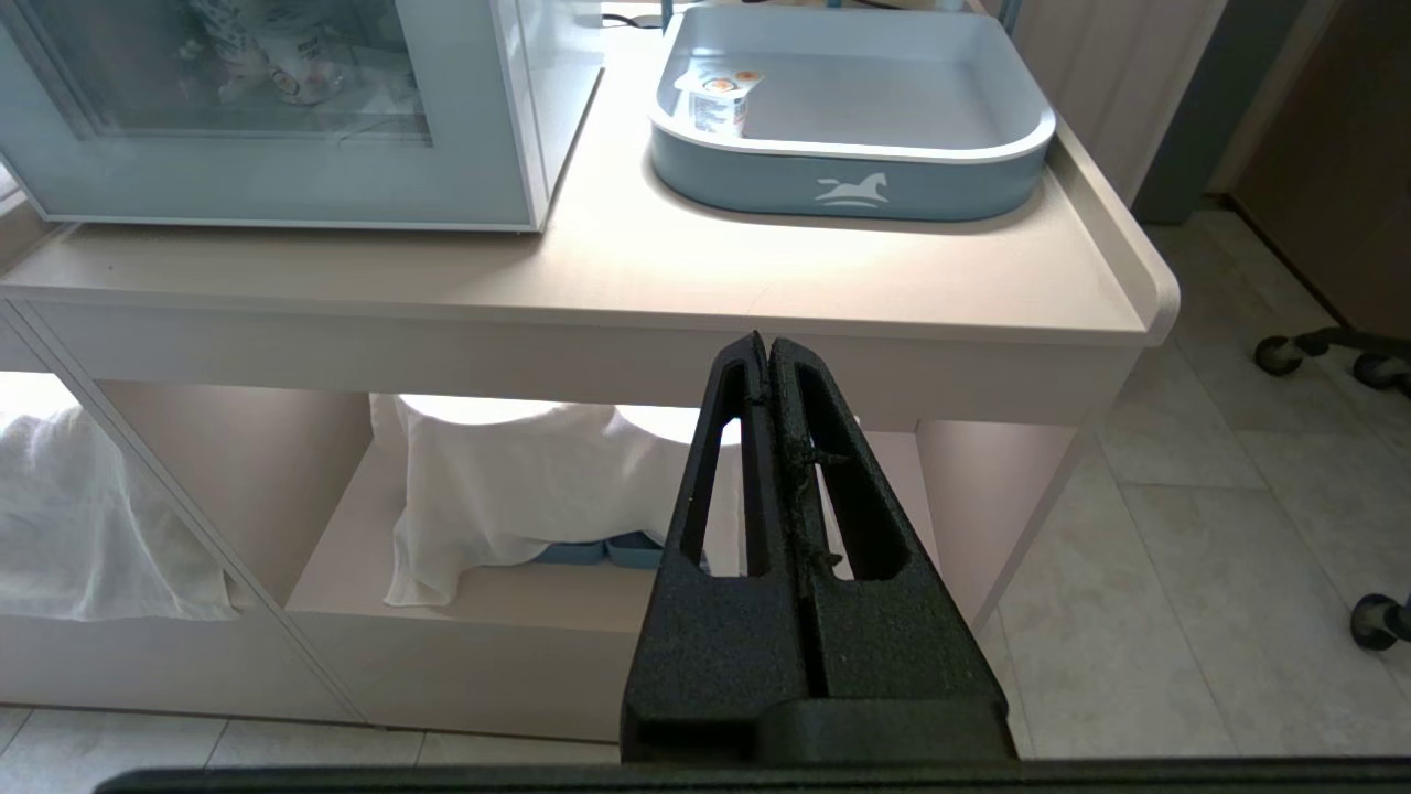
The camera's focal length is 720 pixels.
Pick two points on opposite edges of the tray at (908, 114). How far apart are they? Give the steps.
True size ≈ 33.1 cm
Opposite edges: (652, 104), (1055, 121)
Size in pixels = sqrt((1055 - 652)^2 + (121 - 104)^2) = 403 px
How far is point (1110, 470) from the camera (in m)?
1.50
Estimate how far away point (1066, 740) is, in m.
1.17
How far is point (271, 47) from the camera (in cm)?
45.2
